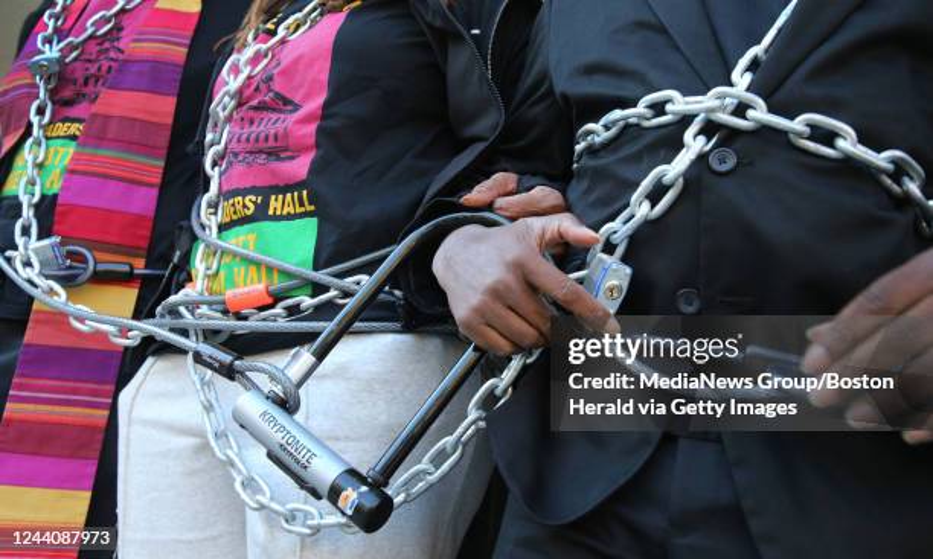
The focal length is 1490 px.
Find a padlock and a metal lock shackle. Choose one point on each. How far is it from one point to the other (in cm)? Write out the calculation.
Padlock: at (607, 281), depth ≈ 109.4 cm
Metal lock shackle: at (316, 451), depth ≈ 113.0 cm
Difference in the image plane ≈ 25.4 cm
Depth difference = 113.0 − 109.4 = 3.6 cm
Straight-line distance = √(difference in the image plane² + depth difference²) = √(25.4² + 3.6²) = 25.7 cm
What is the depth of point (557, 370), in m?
1.177
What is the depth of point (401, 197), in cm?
137.2
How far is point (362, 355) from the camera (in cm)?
134.1
